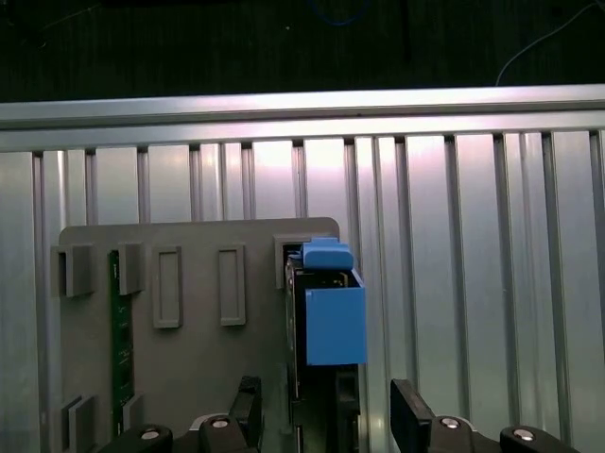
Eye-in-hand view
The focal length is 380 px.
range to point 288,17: 1122 mm
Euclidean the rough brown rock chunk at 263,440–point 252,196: not in frame
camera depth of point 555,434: 287 mm
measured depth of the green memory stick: 249 mm
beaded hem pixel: beaded hem not visible
